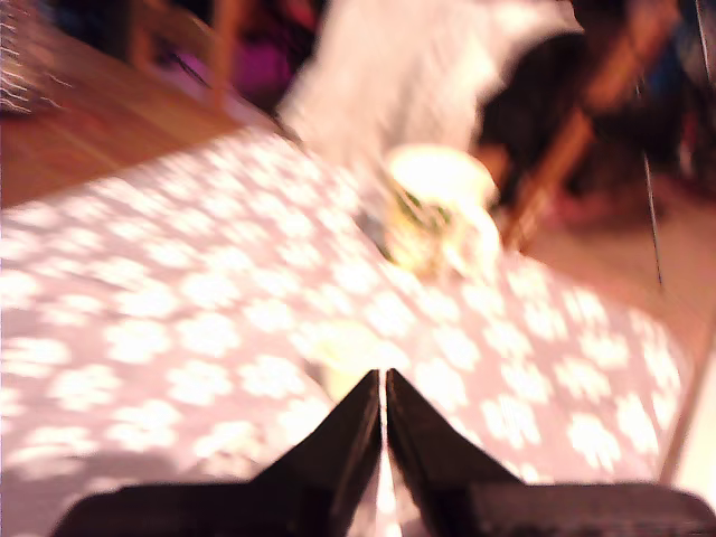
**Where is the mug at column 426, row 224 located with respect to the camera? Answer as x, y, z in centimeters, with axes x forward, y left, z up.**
38.1, -4.9, 3.7

